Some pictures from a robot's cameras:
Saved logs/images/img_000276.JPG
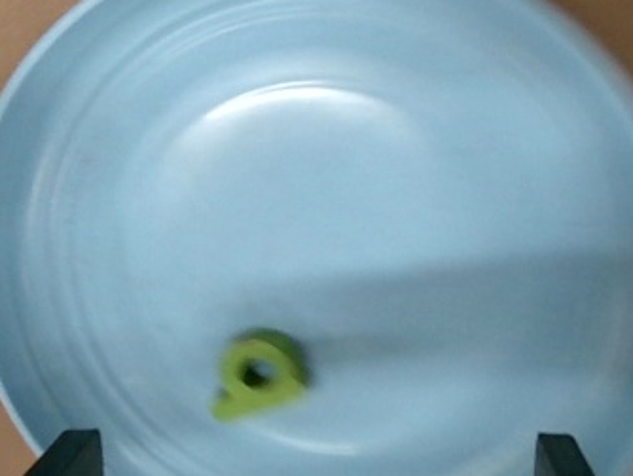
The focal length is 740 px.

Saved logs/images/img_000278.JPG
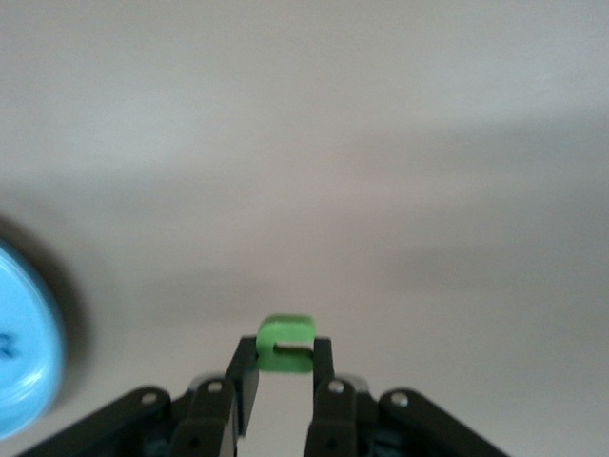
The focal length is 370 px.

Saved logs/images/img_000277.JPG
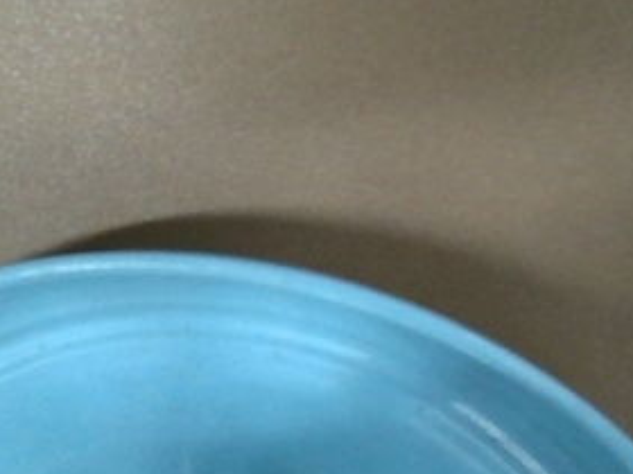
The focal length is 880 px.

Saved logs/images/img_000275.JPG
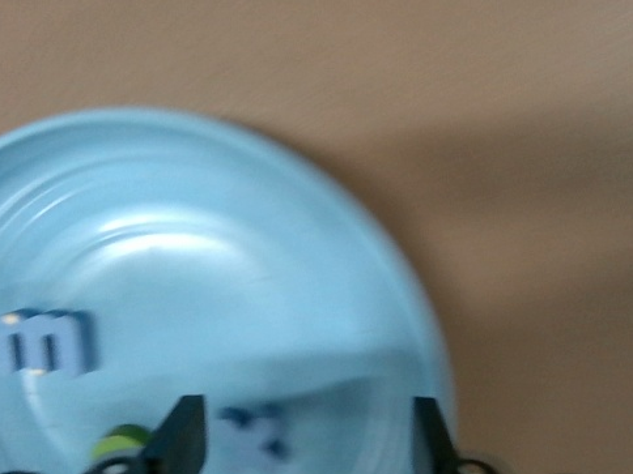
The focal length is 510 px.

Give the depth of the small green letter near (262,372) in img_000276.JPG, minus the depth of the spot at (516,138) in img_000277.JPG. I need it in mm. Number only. 91
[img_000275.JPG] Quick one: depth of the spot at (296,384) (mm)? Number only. 183
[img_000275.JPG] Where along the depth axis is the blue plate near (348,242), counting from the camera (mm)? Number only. 159
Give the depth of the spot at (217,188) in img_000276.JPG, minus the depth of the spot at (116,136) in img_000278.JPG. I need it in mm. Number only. -41
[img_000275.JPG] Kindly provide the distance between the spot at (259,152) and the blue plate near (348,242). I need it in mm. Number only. 39
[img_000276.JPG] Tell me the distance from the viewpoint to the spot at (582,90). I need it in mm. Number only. 173
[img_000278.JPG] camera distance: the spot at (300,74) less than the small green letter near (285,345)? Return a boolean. false
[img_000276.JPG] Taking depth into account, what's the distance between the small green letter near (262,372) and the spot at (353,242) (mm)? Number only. 52
